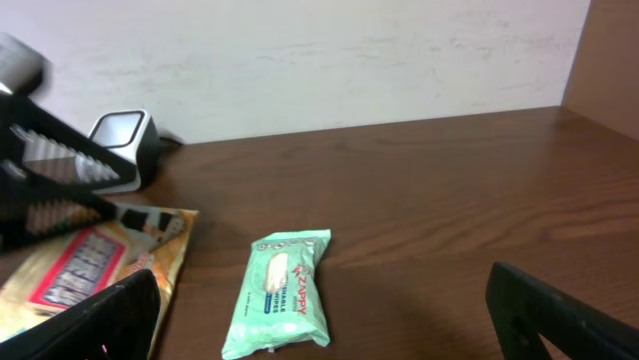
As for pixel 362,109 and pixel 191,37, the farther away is pixel 362,109.
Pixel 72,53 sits 51.3cm from the camera.
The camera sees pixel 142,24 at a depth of 50.3cm.
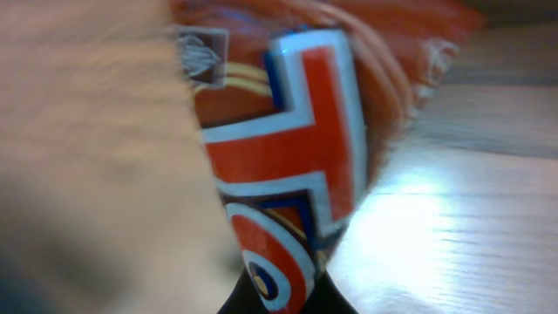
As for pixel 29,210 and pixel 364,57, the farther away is pixel 29,210.
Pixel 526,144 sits 6.5cm from the camera.
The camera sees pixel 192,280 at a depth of 16.4cm.
